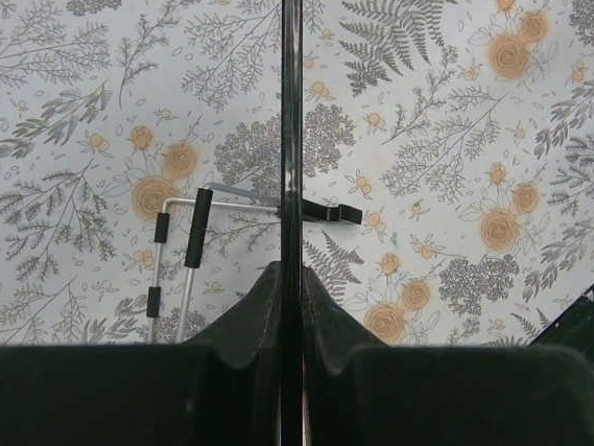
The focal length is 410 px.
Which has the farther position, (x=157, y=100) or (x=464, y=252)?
(x=464, y=252)

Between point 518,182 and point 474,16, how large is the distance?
0.17 metres

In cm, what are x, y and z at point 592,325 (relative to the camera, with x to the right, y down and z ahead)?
(30.2, 10.4, 41.3)

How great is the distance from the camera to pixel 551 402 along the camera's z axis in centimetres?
3.0

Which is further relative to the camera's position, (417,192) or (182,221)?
(417,192)

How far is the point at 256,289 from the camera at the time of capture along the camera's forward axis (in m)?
0.12

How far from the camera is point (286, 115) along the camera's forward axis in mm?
110

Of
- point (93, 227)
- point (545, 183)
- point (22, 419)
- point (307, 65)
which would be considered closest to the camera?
point (22, 419)

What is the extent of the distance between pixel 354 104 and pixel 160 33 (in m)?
0.18

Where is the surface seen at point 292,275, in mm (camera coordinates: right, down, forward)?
(-1, 14, 109)

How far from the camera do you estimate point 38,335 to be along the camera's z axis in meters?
0.34

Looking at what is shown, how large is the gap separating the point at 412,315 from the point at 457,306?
0.151 ft

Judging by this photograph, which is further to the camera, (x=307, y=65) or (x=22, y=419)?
(x=307, y=65)

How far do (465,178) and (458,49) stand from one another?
0.409ft

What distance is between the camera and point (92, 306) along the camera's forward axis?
0.35 m

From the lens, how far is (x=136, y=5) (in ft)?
1.17

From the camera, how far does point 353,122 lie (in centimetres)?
38.0

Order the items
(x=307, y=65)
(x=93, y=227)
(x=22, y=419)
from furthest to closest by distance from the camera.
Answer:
(x=307, y=65) → (x=93, y=227) → (x=22, y=419)

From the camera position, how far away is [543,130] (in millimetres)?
405

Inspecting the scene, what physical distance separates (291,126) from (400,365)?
0.09 meters

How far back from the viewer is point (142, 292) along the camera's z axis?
35.6 centimetres

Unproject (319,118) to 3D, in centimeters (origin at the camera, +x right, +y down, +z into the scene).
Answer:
(2.1, -9.6, 37.7)

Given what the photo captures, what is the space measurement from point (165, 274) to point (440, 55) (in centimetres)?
32.7
